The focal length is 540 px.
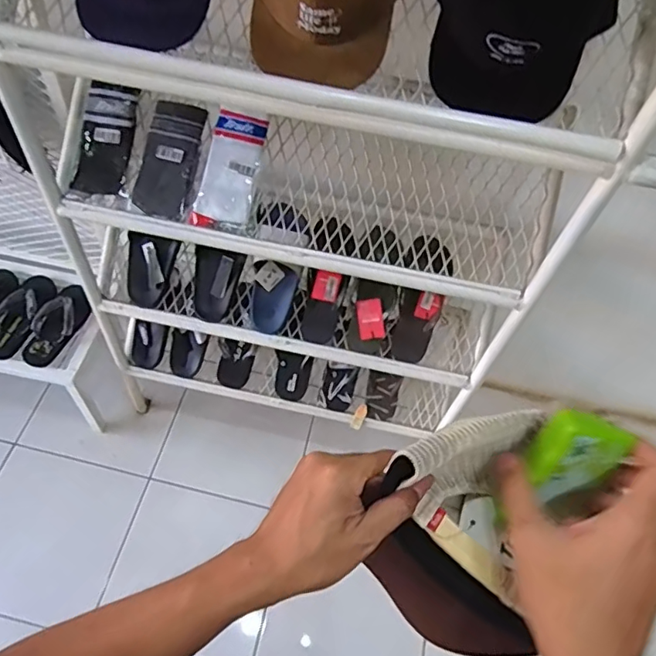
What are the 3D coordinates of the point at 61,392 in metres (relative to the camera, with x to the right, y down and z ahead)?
(-0.797, 0.192, 1.591)

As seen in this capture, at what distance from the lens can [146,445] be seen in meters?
1.543

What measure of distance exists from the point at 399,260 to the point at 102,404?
3.384 ft

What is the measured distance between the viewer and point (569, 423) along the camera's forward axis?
34.8 centimetres

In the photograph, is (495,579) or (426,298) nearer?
(495,579)

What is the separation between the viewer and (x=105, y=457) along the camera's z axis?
1.516 meters

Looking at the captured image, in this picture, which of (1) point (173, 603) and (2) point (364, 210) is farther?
(2) point (364, 210)

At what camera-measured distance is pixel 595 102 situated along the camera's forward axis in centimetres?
68.1

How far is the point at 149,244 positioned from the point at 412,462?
0.932 metres

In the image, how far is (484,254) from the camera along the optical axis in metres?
0.926

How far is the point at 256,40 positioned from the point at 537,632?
2.309 ft

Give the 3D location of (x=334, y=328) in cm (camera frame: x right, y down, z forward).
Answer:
(1.4, 0.0, 116.0)

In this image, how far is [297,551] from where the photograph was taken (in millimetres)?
357

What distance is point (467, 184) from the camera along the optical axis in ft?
3.016

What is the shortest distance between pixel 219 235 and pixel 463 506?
65.8cm

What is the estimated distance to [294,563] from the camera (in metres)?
0.355

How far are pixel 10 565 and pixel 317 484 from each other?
1.363 m

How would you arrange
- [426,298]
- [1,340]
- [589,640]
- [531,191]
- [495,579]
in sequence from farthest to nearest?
[1,340], [426,298], [531,191], [495,579], [589,640]

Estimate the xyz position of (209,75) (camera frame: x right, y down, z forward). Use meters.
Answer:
(-0.157, -0.335, 0.718)

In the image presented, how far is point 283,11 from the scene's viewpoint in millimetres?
659

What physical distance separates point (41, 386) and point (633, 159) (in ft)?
5.138

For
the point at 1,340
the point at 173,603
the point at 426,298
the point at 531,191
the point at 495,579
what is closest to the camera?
the point at 173,603
